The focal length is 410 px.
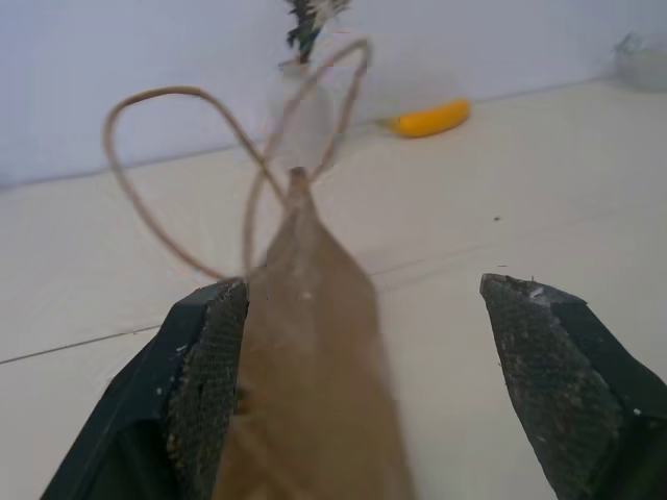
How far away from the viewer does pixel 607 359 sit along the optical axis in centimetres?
6.5

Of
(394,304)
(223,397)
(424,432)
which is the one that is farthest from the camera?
(394,304)

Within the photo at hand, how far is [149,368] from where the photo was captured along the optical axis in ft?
0.213

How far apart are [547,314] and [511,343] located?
17 millimetres

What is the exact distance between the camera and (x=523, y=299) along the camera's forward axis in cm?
8.5

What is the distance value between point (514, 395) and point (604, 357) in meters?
0.028

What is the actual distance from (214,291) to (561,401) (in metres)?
0.071

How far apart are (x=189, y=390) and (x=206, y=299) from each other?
22 millimetres

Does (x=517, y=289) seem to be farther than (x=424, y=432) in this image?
No

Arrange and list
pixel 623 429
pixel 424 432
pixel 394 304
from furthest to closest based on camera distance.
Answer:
pixel 394 304 → pixel 424 432 → pixel 623 429

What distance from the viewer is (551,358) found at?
0.240 feet

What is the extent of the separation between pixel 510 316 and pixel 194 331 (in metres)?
0.067

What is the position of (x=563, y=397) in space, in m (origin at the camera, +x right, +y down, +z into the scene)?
(0.039, 0.025, 0.070)

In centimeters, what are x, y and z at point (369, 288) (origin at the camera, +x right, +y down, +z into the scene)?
(3.0, 3.2, 36.0)

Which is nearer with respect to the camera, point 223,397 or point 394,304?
point 223,397

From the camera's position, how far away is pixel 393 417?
0.260 m

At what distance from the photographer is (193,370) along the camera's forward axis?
0.067 meters

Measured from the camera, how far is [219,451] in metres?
0.079

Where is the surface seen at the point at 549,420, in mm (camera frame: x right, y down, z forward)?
(39, 31, 74)

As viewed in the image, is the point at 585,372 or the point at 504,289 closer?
the point at 585,372

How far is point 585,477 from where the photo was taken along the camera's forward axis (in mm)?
65

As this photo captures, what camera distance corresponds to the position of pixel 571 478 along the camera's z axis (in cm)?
6.8
